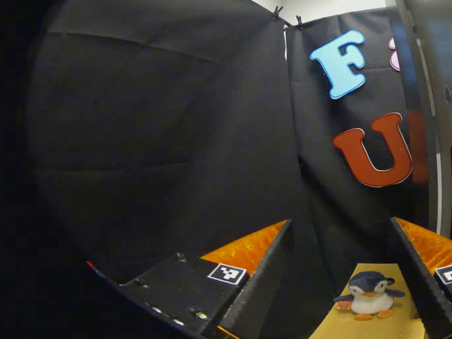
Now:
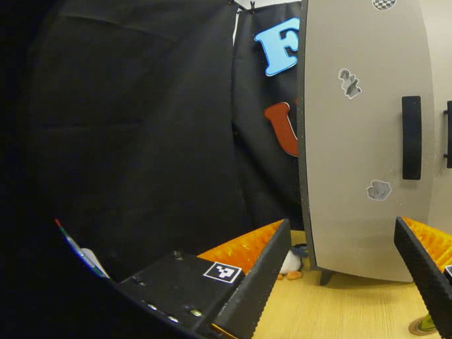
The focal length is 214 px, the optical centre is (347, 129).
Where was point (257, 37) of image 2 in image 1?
[313, 56]
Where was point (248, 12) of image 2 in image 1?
[296, 28]
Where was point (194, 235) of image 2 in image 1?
hidden
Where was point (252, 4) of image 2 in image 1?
[299, 19]
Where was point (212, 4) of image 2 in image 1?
[254, 19]
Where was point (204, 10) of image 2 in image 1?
[247, 25]
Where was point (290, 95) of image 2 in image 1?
[364, 118]
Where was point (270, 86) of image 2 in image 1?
[337, 110]
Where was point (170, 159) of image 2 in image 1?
[228, 203]
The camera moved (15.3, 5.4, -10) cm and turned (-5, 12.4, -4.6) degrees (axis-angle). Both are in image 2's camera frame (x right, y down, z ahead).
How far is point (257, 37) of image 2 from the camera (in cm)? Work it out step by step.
In image 1: (313, 56)
Lens distortion: too large to triangulate
Depth ≈ 94.6 cm
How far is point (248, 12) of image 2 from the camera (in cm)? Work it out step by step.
In image 1: (296, 28)
Lens distortion: too large to triangulate
Depth ≈ 92.5 cm
